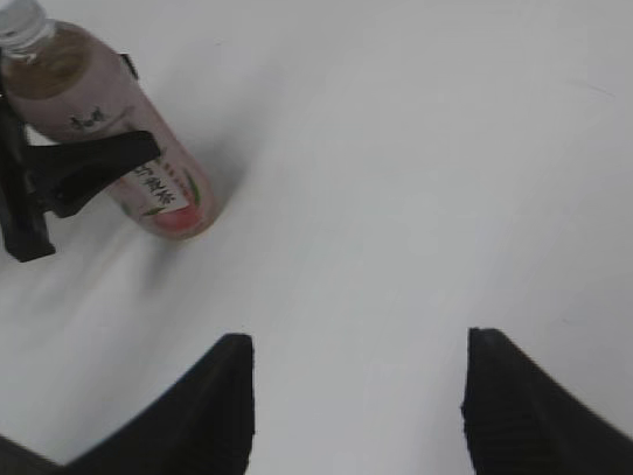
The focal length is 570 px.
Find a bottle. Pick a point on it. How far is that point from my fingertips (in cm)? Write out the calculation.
Where the fingertips would meet: at (360, 369), depth ≈ 12.1 cm
Bottle: at (68, 84), depth ≈ 28.9 cm
Ahead = object depth − fingertip depth = 28.9 − 12.1 = 16.8 cm
Right of the fingertips ≈ -14.8 cm
Down from the fingertips ≈ -10.8 cm
Total distance = √(ahead² + right² + down²) = √(16.8² + (-14.8)² + (-10.8)²) = 24.9 cm
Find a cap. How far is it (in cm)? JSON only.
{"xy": [16, 14], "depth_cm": 26.0}
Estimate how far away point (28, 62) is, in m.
0.280
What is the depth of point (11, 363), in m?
0.428
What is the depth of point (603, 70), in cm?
48.5
